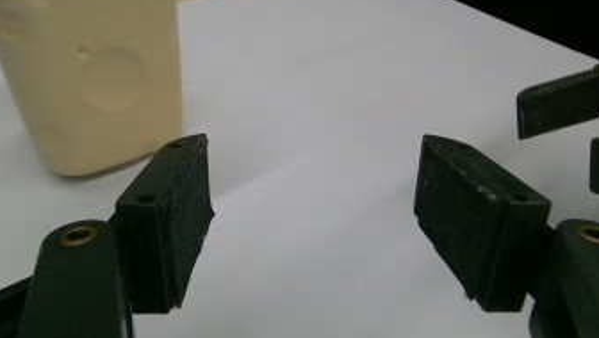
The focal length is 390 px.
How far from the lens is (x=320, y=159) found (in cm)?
25.9

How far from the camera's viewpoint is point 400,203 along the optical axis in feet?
0.789

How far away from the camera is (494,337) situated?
186mm

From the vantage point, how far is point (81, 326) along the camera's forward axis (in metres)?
0.051

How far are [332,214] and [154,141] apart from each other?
0.113 m

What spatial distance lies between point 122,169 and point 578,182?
311mm

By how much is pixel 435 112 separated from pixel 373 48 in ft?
0.358

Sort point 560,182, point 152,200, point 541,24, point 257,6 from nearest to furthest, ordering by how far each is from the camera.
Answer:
1. point 152,200
2. point 560,182
3. point 257,6
4. point 541,24

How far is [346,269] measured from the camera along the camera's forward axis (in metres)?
0.200

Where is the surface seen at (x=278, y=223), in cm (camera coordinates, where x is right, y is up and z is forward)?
(-1.2, -3.0, 21.6)

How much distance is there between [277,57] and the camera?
35.1cm

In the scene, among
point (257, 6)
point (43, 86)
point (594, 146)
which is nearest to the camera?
point (594, 146)

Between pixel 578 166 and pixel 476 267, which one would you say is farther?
pixel 578 166

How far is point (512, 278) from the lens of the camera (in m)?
0.079

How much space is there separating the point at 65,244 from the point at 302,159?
7.69 inches

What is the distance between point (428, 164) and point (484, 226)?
0.026m

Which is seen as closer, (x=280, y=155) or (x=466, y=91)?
(x=280, y=155)

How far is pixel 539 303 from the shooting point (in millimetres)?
75

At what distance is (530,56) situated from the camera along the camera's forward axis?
1.432ft

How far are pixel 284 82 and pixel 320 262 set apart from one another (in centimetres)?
17.1

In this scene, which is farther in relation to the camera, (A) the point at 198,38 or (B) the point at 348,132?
(A) the point at 198,38

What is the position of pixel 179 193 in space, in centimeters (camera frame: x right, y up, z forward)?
(-2.5, -0.5, 8.0)

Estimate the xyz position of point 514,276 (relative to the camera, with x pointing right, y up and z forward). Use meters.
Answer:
(0.043, -0.022, 0.079)
